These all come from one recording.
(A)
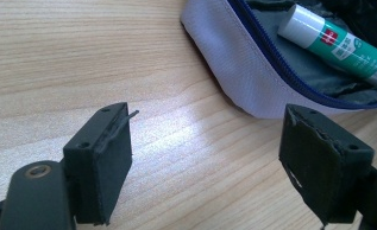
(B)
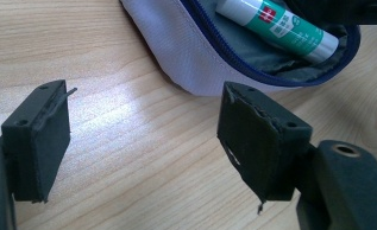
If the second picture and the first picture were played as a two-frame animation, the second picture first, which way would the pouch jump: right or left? Right
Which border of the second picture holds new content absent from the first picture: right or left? Right
